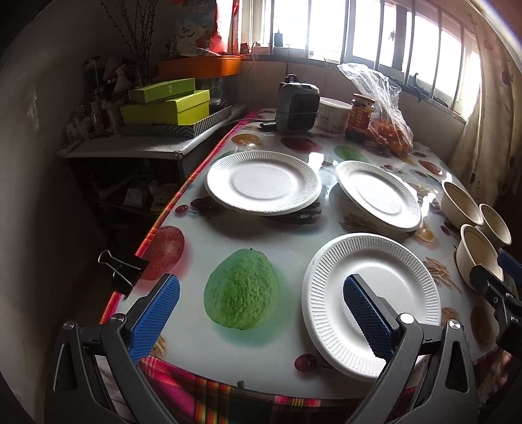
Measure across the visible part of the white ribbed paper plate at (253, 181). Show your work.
True span ≈ 16.8 cm
Edges: (206, 179), (320, 187)
Apparent span = √((320 − 206)² + (187 − 179)²) = 114 px
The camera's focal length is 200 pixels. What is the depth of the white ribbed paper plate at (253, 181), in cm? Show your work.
Depth = focal length × true span ÷ apparent span = 200 × 16.8 ÷ 114 = 29.5 cm
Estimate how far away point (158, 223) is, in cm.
24.7
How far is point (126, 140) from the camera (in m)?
0.49
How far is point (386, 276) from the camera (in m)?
0.20
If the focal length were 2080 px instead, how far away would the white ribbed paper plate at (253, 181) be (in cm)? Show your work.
Depth = focal length × true span ÷ apparent span = 2080 × 16.8 ÷ 114 = 306.5 cm
